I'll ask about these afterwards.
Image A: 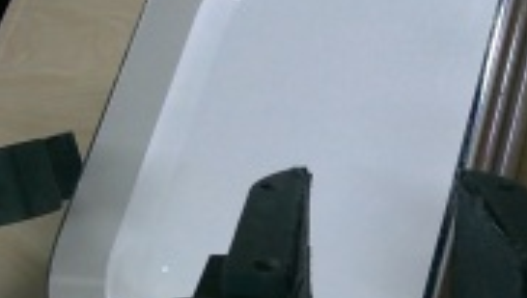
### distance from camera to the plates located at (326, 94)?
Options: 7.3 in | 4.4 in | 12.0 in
7.3 in

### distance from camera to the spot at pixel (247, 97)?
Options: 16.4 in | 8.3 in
8.3 in

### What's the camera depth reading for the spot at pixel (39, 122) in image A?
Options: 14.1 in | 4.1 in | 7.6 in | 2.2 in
14.1 in

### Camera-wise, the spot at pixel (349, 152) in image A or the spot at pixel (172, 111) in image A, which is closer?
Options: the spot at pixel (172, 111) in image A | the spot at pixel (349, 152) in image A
the spot at pixel (349, 152) in image A

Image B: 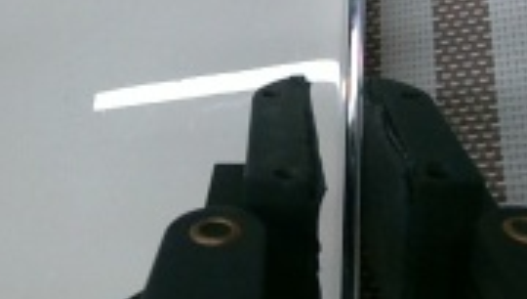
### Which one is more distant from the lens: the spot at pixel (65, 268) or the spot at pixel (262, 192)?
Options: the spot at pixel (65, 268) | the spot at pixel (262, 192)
the spot at pixel (65, 268)

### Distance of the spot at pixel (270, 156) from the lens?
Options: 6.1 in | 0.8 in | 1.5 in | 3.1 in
3.1 in

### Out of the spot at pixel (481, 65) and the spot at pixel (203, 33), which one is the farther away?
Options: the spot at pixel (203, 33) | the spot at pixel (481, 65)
the spot at pixel (203, 33)

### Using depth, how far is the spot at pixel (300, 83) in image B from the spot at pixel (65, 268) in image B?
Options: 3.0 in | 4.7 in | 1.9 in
3.0 in

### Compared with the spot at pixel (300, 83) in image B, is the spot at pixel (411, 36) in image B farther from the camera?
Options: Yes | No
Yes

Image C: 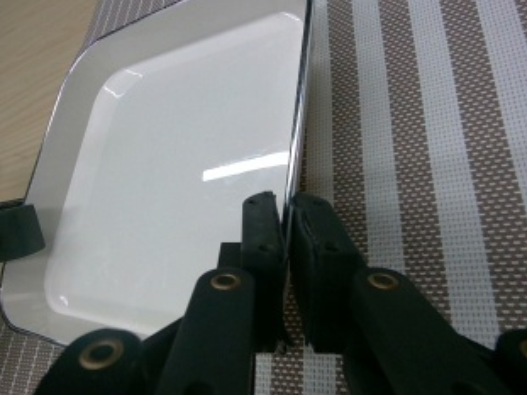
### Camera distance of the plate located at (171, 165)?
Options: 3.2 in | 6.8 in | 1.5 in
6.8 in

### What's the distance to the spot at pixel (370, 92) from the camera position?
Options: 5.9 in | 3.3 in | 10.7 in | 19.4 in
5.9 in

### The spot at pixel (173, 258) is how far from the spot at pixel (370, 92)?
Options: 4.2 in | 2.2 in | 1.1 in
4.2 in

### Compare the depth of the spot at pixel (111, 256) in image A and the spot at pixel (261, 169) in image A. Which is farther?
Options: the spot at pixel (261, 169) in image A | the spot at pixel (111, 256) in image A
the spot at pixel (111, 256) in image A

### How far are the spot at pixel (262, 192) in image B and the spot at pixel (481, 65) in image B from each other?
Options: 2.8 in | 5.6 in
2.8 in

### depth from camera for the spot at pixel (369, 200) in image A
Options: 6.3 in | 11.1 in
6.3 in

